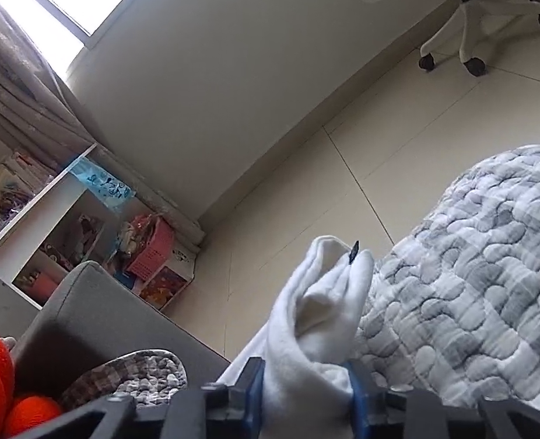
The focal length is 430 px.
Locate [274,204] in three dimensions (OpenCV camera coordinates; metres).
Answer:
(0.020, -0.064, 1.788)

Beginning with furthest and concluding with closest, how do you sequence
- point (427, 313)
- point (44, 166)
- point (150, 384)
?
point (44, 166), point (150, 384), point (427, 313)

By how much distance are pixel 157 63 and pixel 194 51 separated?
0.178 meters

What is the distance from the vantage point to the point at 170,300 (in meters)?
1.965

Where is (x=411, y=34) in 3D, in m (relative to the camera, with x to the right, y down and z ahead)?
(0.639, -0.873, 1.814)

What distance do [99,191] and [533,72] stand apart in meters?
1.589

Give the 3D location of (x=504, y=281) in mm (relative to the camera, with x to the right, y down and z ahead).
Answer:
(118, 29, 194)

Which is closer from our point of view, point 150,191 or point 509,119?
point 509,119

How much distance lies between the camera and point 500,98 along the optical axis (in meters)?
1.067

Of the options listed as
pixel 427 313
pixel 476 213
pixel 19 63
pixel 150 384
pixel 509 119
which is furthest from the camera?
pixel 19 63

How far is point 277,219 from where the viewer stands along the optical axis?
164.9 cm

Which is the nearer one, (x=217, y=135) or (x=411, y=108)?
(x=411, y=108)

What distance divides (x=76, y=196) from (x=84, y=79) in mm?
655

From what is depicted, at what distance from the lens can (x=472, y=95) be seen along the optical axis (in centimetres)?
119.1

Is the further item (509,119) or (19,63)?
(19,63)

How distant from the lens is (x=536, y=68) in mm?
1022

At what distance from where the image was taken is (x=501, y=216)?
0.227 m

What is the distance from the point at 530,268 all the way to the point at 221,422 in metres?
0.172

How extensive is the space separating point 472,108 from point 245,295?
0.933m

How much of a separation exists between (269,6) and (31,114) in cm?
118.4

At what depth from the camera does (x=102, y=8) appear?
176.0 centimetres

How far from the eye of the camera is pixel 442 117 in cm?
124.2

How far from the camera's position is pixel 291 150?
204.9cm
